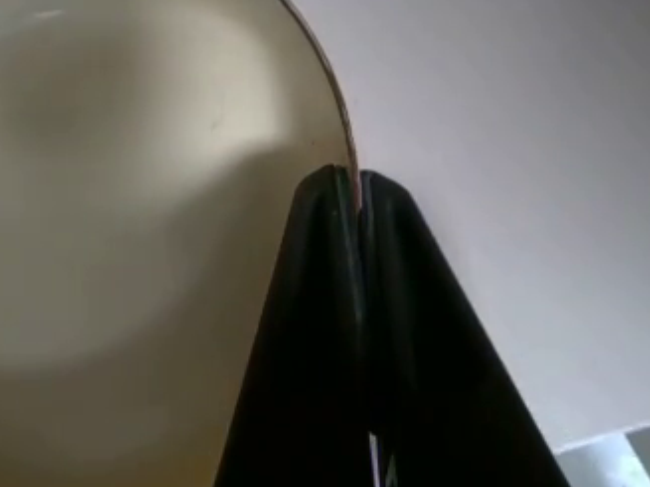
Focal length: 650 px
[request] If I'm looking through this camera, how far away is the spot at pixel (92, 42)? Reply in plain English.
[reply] Estimated at 17.6 cm.
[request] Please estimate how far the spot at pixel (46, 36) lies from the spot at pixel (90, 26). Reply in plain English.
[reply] About 1.3 cm, straight-line.
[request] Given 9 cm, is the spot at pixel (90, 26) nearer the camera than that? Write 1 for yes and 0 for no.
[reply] 0
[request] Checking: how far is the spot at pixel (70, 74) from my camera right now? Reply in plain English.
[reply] I'd estimate 17.5 cm.
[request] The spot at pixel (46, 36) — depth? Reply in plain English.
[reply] Approximately 17.6 cm.
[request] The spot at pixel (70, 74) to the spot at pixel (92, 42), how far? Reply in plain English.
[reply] I'd say 1.1 cm.
